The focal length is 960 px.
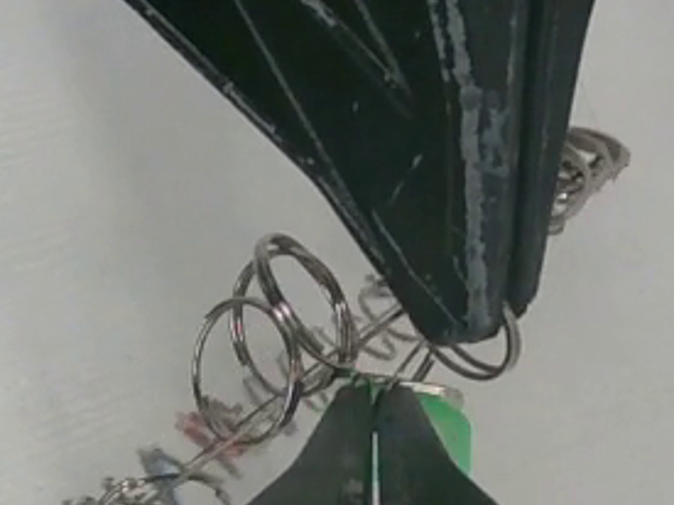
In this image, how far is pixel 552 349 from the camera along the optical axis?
0.42 meters

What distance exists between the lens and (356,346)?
39.0cm

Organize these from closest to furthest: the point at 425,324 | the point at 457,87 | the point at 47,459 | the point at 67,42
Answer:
the point at 457,87 < the point at 425,324 < the point at 47,459 < the point at 67,42

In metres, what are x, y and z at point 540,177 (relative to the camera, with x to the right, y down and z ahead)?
(0.025, -0.009, 0.116)

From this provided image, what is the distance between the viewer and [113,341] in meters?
0.38

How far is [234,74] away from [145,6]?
1.3 centimetres

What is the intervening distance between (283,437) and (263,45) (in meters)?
0.28

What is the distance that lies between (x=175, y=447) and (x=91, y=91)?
147 mm

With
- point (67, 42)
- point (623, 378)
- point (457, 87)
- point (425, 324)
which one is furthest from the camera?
point (623, 378)

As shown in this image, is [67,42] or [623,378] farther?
[623,378]

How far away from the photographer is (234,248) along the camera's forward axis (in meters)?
0.40

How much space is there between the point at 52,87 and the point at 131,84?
0.03 meters

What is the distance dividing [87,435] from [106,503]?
0.03 metres

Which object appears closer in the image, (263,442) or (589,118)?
(263,442)

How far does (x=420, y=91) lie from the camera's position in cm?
10.6

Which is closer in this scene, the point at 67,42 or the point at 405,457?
the point at 405,457

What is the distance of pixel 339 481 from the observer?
10.2 cm

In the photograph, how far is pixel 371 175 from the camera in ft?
0.40

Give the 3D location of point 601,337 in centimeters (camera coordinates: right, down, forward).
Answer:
(12.0, 3.8, 42.7)

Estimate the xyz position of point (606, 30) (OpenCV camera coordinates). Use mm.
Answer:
(130, -107, 460)

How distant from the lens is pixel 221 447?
1.227 ft

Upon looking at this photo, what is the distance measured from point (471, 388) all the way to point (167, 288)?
13.4cm

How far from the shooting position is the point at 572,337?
0.42 m
